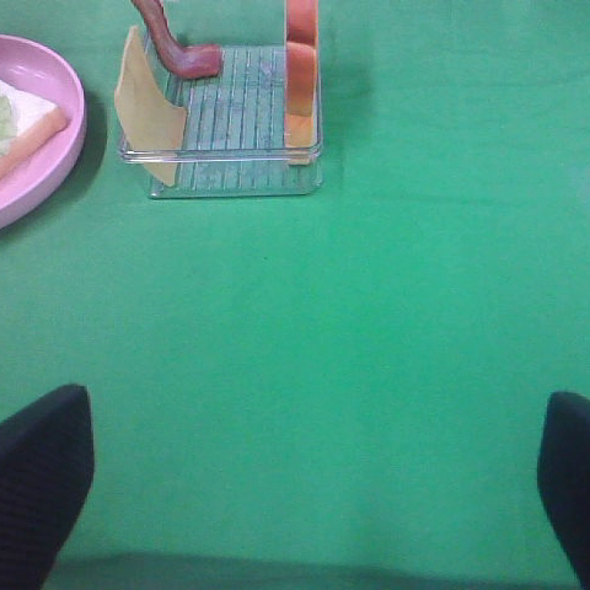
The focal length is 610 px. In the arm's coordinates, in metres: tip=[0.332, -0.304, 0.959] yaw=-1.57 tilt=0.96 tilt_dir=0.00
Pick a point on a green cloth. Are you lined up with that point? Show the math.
Green cloth: pixel (419, 309)
Going straight down, the gripper lands at: (310, 588)
Error right in the image ≈ 0.066 m
Error up in the image ≈ 0.151 m
Image right, in the arm's axes = (cos(yaw), sin(yaw)) = (cos(-1.57), sin(-1.57)) = (0.001, -1.000)
Image up, in the arm's axes = (-sin(yaw), cos(yaw)) = (1.000, 0.001)
Move = error right × image right + error up × image up = 0.066 × (0.001, -1.000) + 0.151 × (1.000, 0.001) = (0.151, -0.066) m
Target = tip + move = (0.332, -0.304) + (0.151, -0.066) = (0.483, -0.370) m
Length of the move = √(0.151² + (-0.066)²) = 0.165 m
Lined up (within 0.02 m)? 0.165 ≥ 0.02, so no
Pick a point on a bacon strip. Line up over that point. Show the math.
Bacon strip: pixel (180, 52)
Going straight down, the gripper lands at: (310, 588)
Error right in the image ≈ -0.105 m
Error up in the image ≈ 0.381 m
Image right, in the arm's axes = (cos(yaw), sin(yaw)) = (cos(-1.57), sin(-1.57)) = (0.001, -1.000)
Image up, in the arm's axes = (-sin(yaw), cos(yaw)) = (1.000, 0.001)
Move = error right × image right + error up × image up = -0.105 × (0.001, -1.000) + 0.381 × (1.000, 0.001) = (0.381, 0.105) m
Target = tip + move = (0.332, -0.304) + (0.381, 0.105) = (0.713, -0.199) m
Length of the move = √(0.381² + 0.105²) = 0.395 m
Lined up to begin with (within 0.02 m)? 0.395 ≥ 0.02, so no
